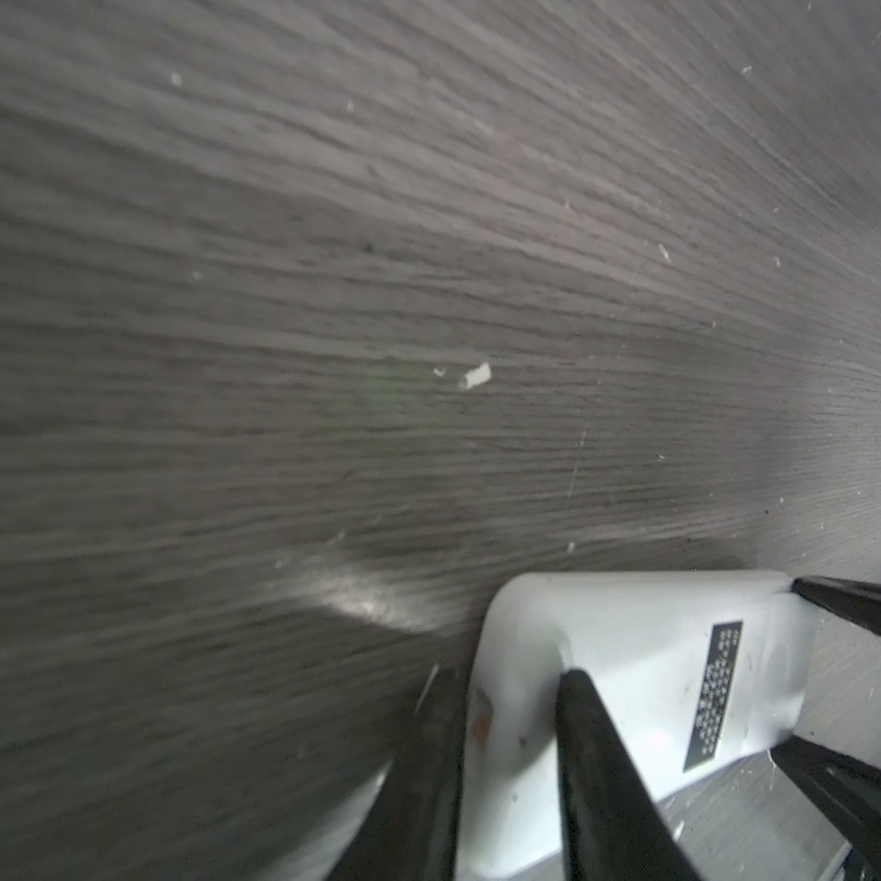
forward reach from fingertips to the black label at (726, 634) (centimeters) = 3
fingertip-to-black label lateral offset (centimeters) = right: 6
